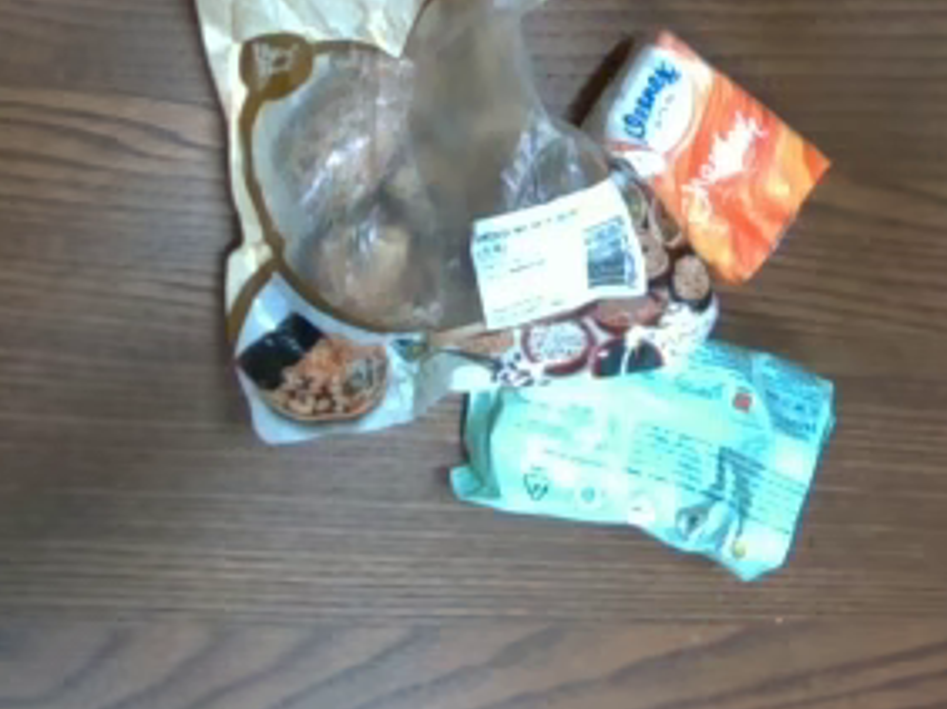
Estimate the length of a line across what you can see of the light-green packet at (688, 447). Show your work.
Actual size ≈ 10.7 cm
Edge pixels: (488, 390), (810, 483)
Size in the image = √((810 - 488)² + (483 - 390)²) = 335 px
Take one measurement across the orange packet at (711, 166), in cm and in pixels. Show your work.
Actual size ≈ 7.6 cm
Edge pixels: (611, 85), (786, 227)
Size in the image = √((786 - 611)² + (227 - 85)²) = 225 px
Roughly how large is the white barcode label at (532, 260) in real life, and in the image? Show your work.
Actual size ≈ 4.6 cm
Edge pixels: (477, 274), (633, 235)
Size in the image = √((633 - 477)² + (274 - 235)²) = 161 px
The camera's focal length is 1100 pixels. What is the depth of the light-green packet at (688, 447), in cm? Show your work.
Distance = focal length · actual size / size in the image = 1100 · 10.7 / 335 = 35.1 cm
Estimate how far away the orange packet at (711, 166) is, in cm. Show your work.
Distance = focal length · actual size / size in the image = 1100 · 7.6 / 225 = 37.2 cm
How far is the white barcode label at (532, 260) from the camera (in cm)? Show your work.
Distance = focal length · actual size / size in the image = 1100 · 4.6 / 161 = 31.4 cm
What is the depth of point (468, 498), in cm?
34.3
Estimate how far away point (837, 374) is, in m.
0.39
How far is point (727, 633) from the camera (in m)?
0.38
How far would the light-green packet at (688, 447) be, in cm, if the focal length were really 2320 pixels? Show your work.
Distance = focal length · actual size / size in the image = 2320 · 10.7 / 335 = 74.1 cm
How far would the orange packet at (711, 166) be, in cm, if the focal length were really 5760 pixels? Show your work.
Distance = focal length · actual size / size in the image = 5760 · 7.6 / 225 = 194.6 cm
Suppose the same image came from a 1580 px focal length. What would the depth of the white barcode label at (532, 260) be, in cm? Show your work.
Distance = focal length · actual size / size in the image = 1580 · 4.6 / 161 = 45.1 cm
